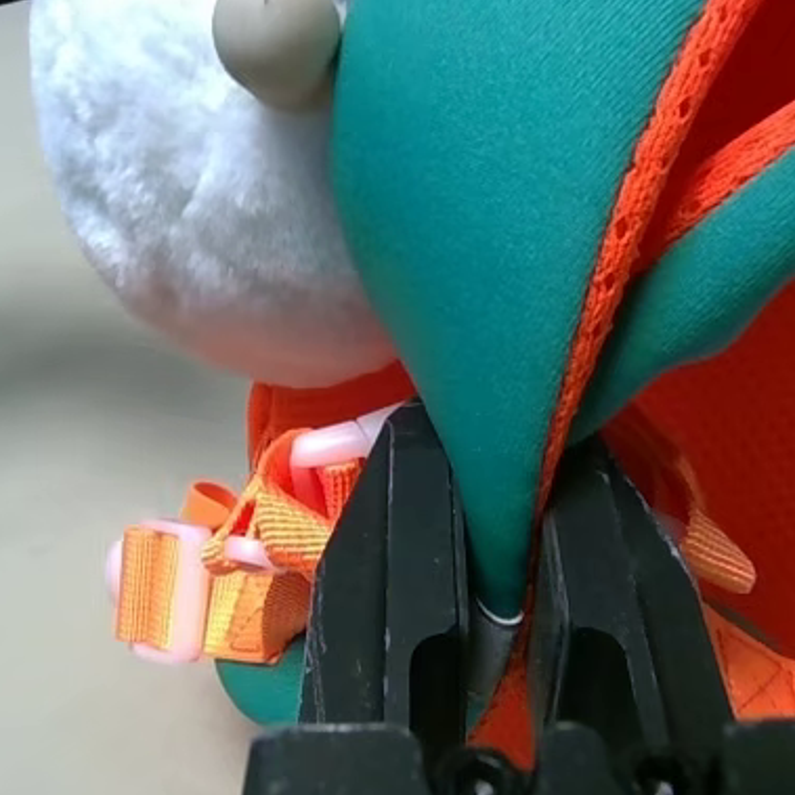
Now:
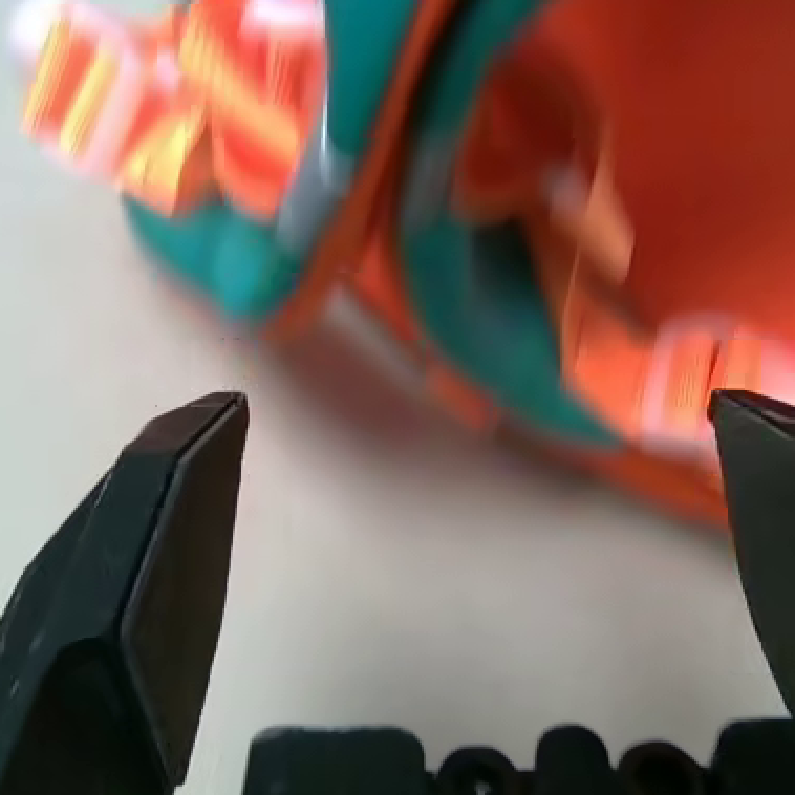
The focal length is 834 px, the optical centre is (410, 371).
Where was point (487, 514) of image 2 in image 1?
out of view
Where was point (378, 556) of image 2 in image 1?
out of view
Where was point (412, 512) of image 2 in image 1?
out of view
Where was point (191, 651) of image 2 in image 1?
on the gripper
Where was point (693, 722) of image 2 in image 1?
out of view
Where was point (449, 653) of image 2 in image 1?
out of view
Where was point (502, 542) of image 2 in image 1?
out of view
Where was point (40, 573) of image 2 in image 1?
on the gripper
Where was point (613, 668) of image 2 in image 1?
out of view
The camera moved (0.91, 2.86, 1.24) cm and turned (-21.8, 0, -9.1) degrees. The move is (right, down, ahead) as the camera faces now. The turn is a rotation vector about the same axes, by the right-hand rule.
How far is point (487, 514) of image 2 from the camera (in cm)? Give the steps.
Same point in image 1: out of view, so can't triangulate
Depth by eye ≈ 23.9 cm
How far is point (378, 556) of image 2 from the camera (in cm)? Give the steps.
Same point in image 1: out of view, so can't triangulate
Depth by eye ≈ 22.9 cm
